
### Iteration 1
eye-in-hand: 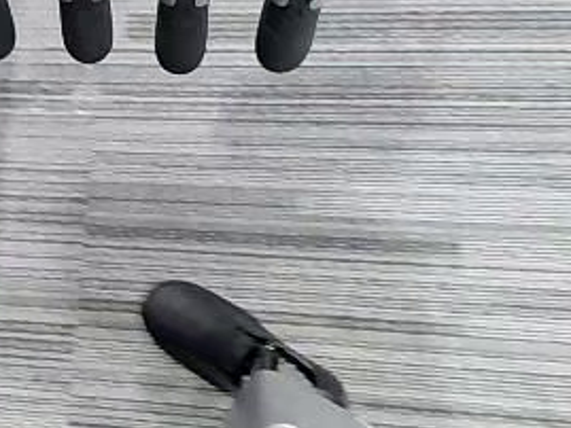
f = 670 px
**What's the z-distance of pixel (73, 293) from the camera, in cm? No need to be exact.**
The depth of pixel (73, 293) is 59 centimeters.

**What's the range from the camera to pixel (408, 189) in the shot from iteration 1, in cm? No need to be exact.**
From the lens, pixel (408, 189) in the shot from iteration 1 is about 65 centimeters away.


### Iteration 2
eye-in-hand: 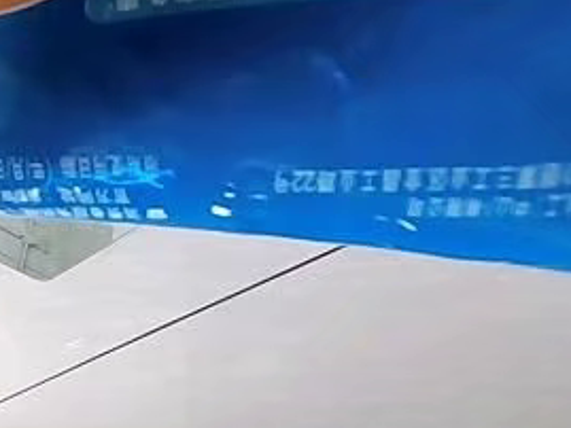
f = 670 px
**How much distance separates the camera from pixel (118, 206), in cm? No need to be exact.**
Pixel (118, 206) lies at roughly 12 centimeters from the camera.

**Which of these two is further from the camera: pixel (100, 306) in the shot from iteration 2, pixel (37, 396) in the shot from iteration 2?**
When pixel (100, 306) in the shot from iteration 2 and pixel (37, 396) in the shot from iteration 2 are compared by camera distance, the farther is pixel (37, 396) in the shot from iteration 2.

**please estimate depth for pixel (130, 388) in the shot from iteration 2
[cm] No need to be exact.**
From the lens, pixel (130, 388) in the shot from iteration 2 is about 96 centimeters away.


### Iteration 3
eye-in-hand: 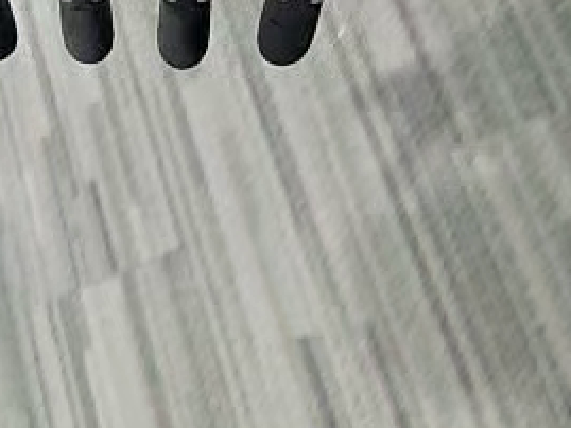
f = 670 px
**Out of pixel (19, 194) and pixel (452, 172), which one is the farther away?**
Comparing how far pixel (19, 194) and pixel (452, 172) are from the camera, the farther is pixel (19, 194).

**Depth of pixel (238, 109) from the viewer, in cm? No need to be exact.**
The camera is separated from pixel (238, 109) by 77 centimeters.

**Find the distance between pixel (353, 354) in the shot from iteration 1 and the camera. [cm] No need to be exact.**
Seen from the camera, pixel (353, 354) in the shot from iteration 1 lies at a depth of 61 centimeters.

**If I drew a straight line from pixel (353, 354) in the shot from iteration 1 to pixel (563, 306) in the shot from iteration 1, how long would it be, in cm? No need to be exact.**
Pixel (353, 354) in the shot from iteration 1 and pixel (563, 306) in the shot from iteration 1 are 18 centimeters apart.

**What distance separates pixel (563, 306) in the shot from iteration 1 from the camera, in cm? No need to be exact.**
Looking through the camera, pixel (563, 306) in the shot from iteration 1 is about 64 centimeters away.

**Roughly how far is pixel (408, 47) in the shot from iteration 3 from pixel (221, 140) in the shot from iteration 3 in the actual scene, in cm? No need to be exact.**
Straight-line distance, pixel (408, 47) in the shot from iteration 3 to pixel (221, 140) in the shot from iteration 3: 22 centimeters.

